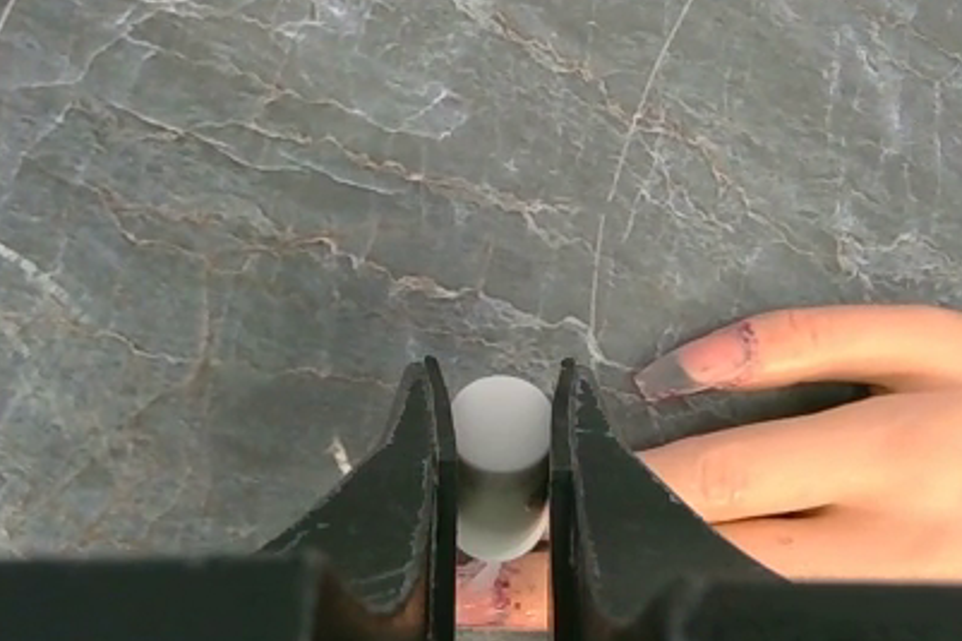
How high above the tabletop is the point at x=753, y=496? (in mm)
Roughly 26mm.
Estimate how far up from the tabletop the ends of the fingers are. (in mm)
Roughly 38mm.
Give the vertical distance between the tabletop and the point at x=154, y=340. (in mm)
Roughly 0mm.
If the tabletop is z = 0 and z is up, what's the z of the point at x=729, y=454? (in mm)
Roughly 24mm.
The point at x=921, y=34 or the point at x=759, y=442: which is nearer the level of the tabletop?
The point at x=921, y=34.
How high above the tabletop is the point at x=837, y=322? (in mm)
Roughly 18mm.
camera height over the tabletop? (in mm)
Roughly 176mm.
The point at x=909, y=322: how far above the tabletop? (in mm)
Roughly 23mm.
